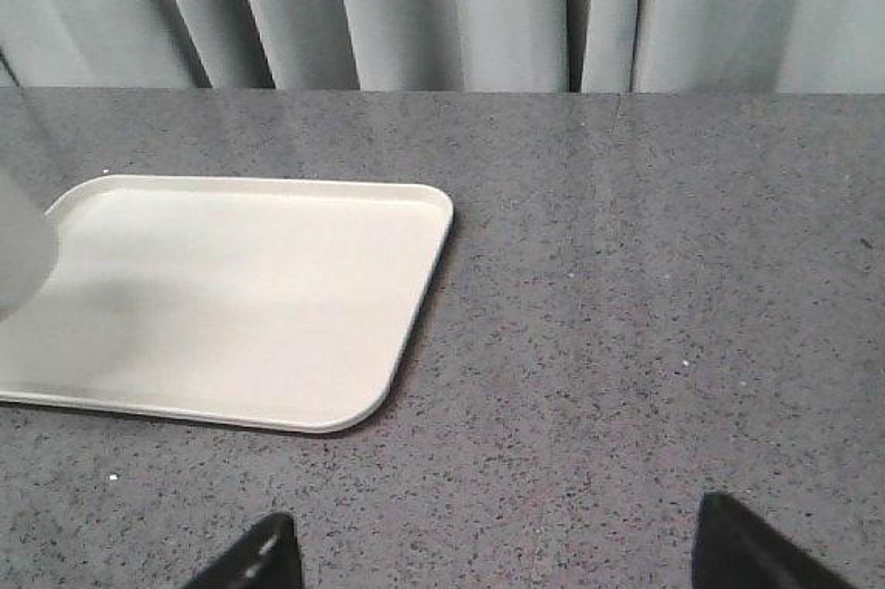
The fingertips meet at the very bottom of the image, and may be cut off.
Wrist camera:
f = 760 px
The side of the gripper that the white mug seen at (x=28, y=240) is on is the left.
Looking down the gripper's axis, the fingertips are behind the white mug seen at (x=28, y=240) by 29.8cm.
